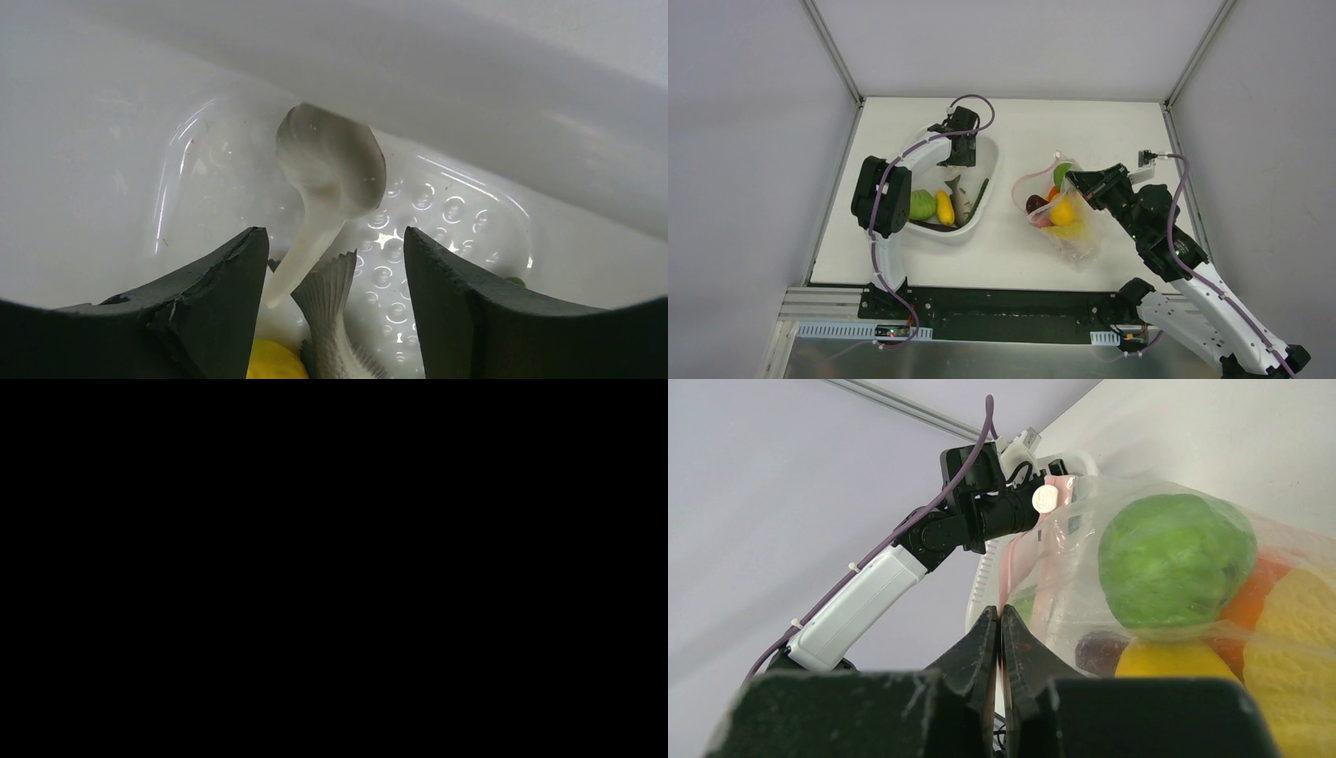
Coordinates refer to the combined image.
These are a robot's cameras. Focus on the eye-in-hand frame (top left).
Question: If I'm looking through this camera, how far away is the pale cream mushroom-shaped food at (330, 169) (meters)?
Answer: Its depth is about 0.164 meters.

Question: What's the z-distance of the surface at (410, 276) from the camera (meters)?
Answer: The depth is 0.136 meters.

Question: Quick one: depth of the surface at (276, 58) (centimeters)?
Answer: It's about 17.3 centimeters away.

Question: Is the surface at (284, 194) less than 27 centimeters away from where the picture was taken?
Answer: yes

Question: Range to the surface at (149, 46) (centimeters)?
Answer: 18.3 centimeters.

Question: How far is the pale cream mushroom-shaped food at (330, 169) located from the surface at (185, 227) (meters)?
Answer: Just about 0.107 meters.

